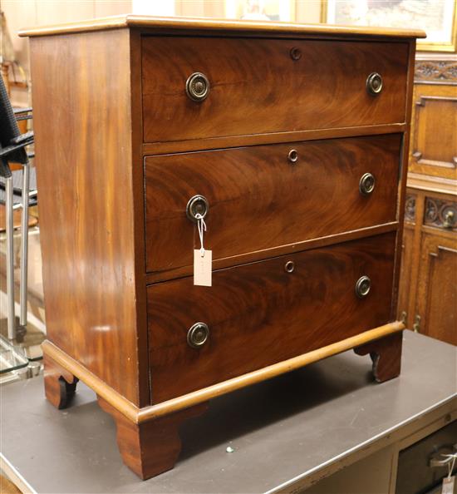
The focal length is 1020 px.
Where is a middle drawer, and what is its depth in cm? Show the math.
Pixel: (267, 196)
Edges: (147, 219), (396, 174)
Apparent size = √((396 - 147)² + (219 - 174)²) = 253 px
Real size ≈ 49.6 cm
Distance = focal length · real size / apparent size = 1020 · 49.6 / 253 = 200.0 cm
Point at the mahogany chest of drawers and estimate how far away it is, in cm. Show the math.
Pixel: (252, 192)
Edges: (122, 455), (305, 26)
Apparent size = √((305 - 122)² + (455 - 26)²) = 466 px
Real size ≈ 89.7 cm
Distance = focal length · real size / apparent size = 1020 · 89.7 / 466 = 196.3 cm
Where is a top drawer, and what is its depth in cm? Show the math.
Pixel: (267, 86)
Edges: (142, 89), (404, 81)
Apparent size = √((404 - 142)² + (89 - 81)²) = 262 px
Real size ≈ 49.7 cm
Distance = focal length · real size / apparent size = 1020 · 49.7 / 262 = 193.5 cm
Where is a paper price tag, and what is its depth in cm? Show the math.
Pixel: (203, 267)
Edges: (203, 285), (205, 249)
Apparent size = √((205 - 203)² + (285 - 249)²) = 36 px
Real size ≈ 6.9 cm
Distance = focal length · real size / apparent size = 1020 · 6.9 / 36 = 195.5 cm
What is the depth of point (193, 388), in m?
1.952
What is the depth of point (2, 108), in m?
2.488
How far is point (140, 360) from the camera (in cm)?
186.6
